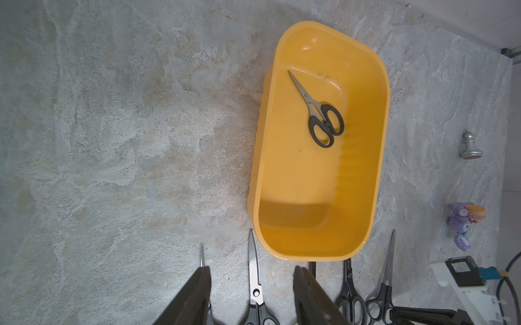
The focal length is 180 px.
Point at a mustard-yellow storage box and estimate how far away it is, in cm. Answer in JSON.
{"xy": [298, 174], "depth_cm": 26.4}
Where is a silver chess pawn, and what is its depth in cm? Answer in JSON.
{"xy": [469, 146], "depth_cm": 38.7}
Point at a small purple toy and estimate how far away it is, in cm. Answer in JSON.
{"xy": [462, 222], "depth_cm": 36.6}
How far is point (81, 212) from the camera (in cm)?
18.9
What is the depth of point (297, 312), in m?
0.085
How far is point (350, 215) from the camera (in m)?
0.257
